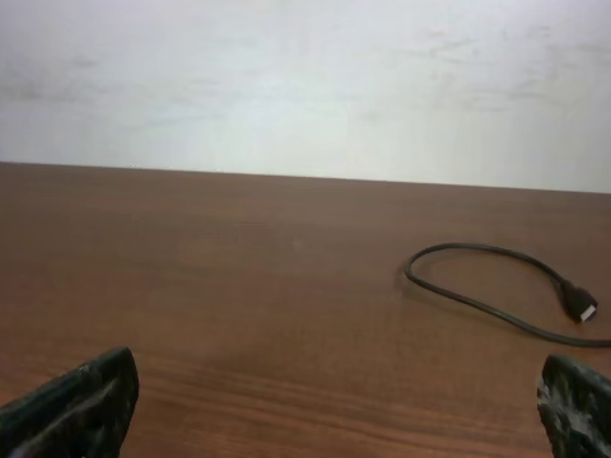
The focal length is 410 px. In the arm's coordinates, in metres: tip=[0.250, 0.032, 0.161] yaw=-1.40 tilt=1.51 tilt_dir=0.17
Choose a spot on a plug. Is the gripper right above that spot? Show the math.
Plug: pixel (579, 304)
Going straight down, the gripper lands: below the image
Offset right in the image ≈ 0.201 m
Offset up in the image ≈ 0.218 m
Image right, in the arm's axes = (cos(yaw), sin(yaw)) = (cos(-1.40), sin(-1.40)) = (0.170, -0.985)
Image up, in the arm's axes = (-sin(yaw), cos(yaw)) = (0.985, 0.170)
Move = offset right · image right + offset up · image up = 0.201 · (0.170, -0.985) + 0.218 · (0.985, 0.170) = (0.249, -0.161) m
New position = tip + move = (0.250, 0.032) + (0.249, -0.161) = (0.499, -0.129) m
Length of the move = √(0.249² + (-0.161)²) = 0.297 m
Lined up (within 0.02 m)? 0.297 ≥ 0.02, so no
